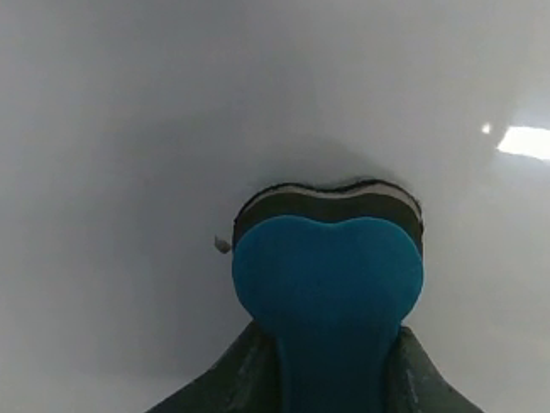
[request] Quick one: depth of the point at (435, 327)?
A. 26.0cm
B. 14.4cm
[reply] B
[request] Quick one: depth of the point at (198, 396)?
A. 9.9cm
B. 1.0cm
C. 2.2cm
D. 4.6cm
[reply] A
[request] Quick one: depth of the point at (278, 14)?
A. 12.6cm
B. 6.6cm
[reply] A
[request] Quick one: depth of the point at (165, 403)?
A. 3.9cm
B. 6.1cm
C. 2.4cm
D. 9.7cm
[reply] D
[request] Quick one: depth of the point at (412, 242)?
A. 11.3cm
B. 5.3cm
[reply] A
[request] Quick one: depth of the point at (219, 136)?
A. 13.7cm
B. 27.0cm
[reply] A
